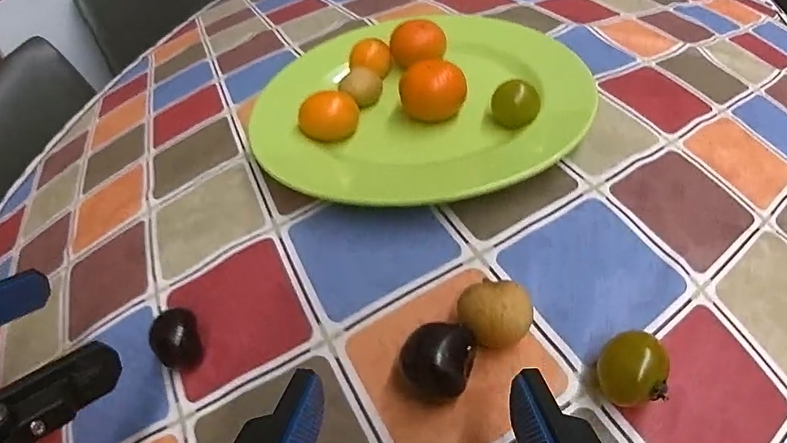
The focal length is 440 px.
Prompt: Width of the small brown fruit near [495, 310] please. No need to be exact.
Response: 3 centimetres

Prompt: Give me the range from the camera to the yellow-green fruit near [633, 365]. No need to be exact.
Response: 13 centimetres

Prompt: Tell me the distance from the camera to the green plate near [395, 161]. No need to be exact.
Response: 24 centimetres

